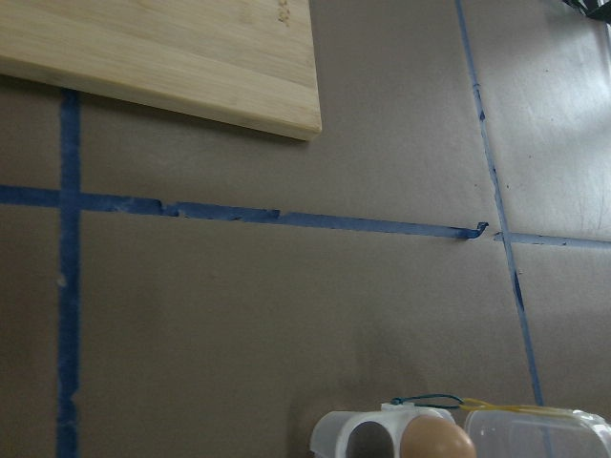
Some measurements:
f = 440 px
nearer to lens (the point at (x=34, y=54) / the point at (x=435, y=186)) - The point at (x=34, y=54).
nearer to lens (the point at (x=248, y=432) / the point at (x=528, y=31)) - The point at (x=248, y=432).
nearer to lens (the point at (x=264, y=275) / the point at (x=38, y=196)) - The point at (x=38, y=196).
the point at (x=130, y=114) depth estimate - 27 cm.
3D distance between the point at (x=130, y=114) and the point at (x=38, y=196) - 7 cm.
